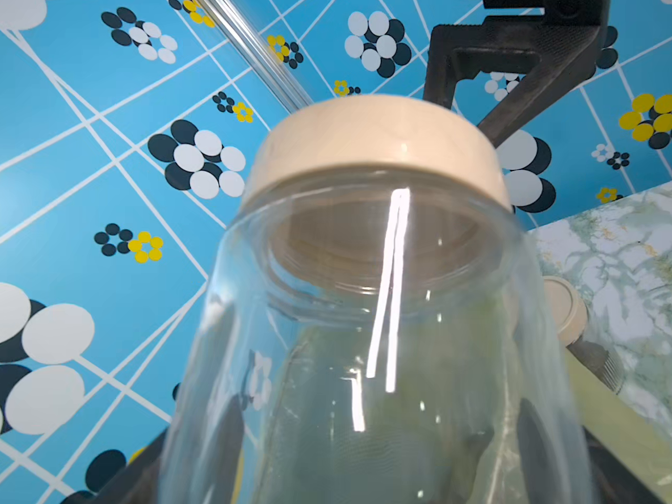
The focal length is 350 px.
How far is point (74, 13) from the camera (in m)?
0.461
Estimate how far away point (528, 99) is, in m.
0.127
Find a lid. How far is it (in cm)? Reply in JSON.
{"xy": [398, 131], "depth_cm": 7.3}
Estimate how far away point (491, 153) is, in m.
0.087
